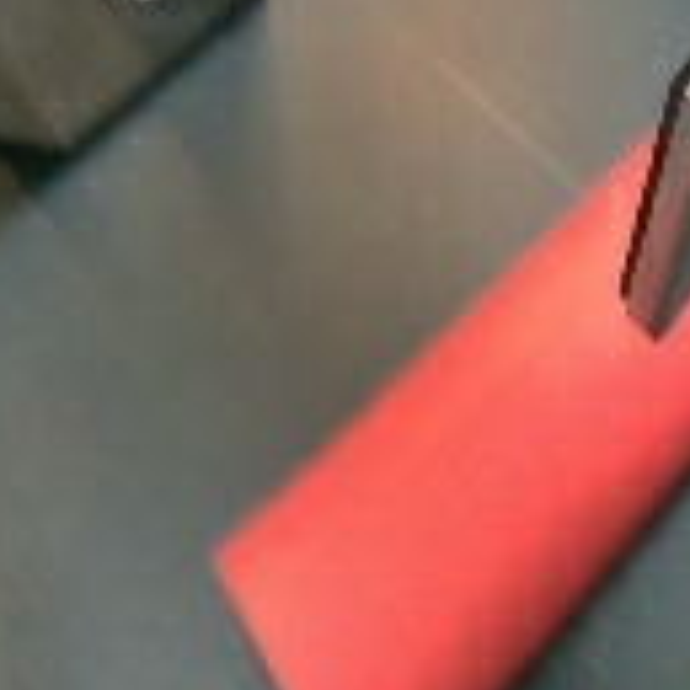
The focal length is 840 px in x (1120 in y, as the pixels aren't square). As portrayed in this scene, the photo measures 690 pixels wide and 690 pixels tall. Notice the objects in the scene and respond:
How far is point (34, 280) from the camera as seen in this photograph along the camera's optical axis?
0.241m

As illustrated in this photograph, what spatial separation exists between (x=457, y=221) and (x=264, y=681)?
10.5 cm

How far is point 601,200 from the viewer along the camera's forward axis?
199 millimetres

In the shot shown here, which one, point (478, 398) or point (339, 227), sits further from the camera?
point (339, 227)

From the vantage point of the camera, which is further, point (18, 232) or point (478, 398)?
point (18, 232)

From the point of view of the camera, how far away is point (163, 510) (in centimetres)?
21.2

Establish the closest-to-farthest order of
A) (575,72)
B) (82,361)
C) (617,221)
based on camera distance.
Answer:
(617,221) → (82,361) → (575,72)

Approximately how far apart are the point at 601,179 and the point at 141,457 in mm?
140

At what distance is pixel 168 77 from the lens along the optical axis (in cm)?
26.5

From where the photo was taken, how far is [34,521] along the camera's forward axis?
0.704 feet

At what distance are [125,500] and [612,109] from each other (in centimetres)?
16.2

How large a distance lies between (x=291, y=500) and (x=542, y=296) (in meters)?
0.065

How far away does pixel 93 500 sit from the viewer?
0.215m

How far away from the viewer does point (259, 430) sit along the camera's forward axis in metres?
0.218

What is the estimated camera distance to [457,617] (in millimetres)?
163

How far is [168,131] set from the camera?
25.8 centimetres

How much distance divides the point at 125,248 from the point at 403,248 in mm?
79

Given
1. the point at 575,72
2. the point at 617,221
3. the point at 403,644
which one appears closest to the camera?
the point at 403,644

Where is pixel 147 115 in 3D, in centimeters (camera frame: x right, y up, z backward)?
(-6.1, 5.4, -26.1)

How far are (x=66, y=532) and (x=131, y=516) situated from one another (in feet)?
0.050

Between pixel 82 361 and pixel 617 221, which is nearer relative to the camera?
pixel 617 221

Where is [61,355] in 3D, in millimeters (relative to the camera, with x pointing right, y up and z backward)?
(-75, -2, -231)

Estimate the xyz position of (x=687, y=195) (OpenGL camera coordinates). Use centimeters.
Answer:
(5.1, 1.7, -11.9)
